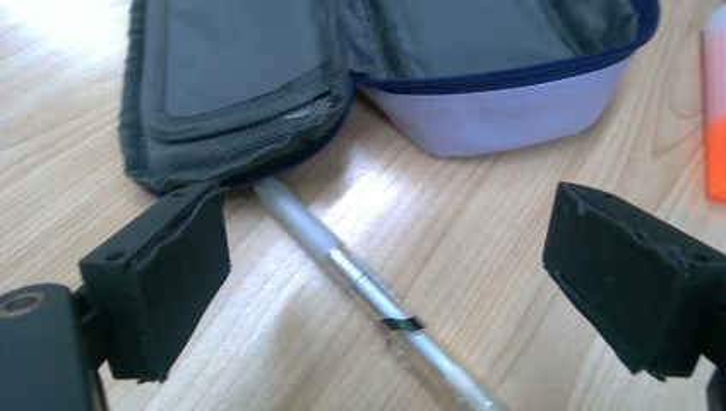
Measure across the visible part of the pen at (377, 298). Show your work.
Physical span ≈ 1.0 cm
Edge pixels: (368, 308), (387, 289)
Span in pixels = sqrt((387 - 368)^2 + (308 - 289)^2) = 27 px
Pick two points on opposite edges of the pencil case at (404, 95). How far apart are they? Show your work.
Physical span ≈ 21.3 cm
Edge pixels: (124, 95), (610, 95)
Span in pixels = 610 - 124 = 486 px
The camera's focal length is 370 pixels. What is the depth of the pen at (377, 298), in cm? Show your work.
Depth = focal length * physical span / span in pixels = 370 * 1.0 / 27 = 13.7 cm
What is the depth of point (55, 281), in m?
0.14
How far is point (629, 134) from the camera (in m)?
0.18
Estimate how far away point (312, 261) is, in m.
0.15
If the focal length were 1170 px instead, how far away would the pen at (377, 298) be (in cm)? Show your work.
Depth = focal length * physical span / span in pixels = 1170 * 1.0 / 27 = 43.3 cm
